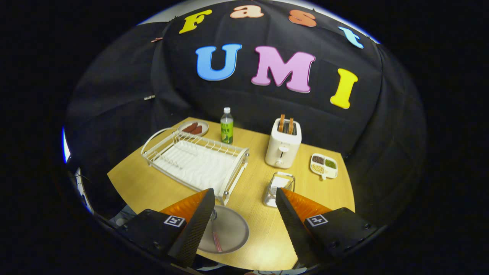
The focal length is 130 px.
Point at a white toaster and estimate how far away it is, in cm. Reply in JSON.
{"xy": [284, 142], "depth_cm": 44.6}
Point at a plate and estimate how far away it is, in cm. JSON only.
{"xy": [231, 228], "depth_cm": 27.3}
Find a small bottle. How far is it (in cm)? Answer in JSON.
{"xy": [226, 119], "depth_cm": 54.8}
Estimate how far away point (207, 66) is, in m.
0.642
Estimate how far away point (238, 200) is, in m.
0.373
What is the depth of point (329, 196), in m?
0.374
